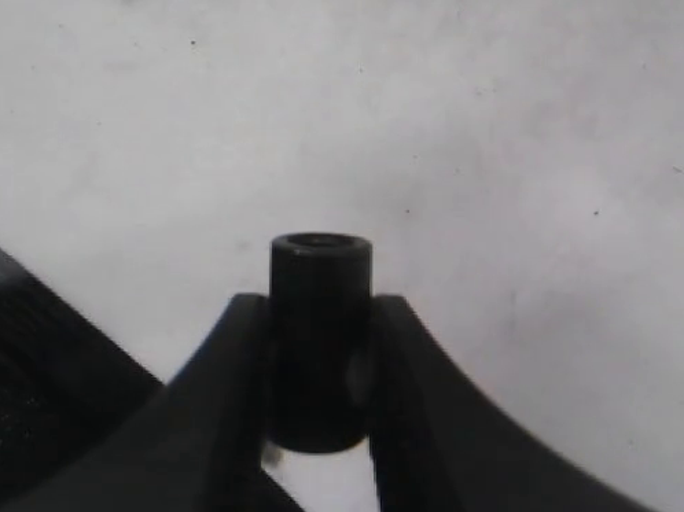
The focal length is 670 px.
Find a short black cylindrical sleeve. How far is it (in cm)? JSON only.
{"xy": [322, 271], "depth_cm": 10.9}
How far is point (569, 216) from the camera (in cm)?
30.0
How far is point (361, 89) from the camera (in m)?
0.297
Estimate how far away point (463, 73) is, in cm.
29.8
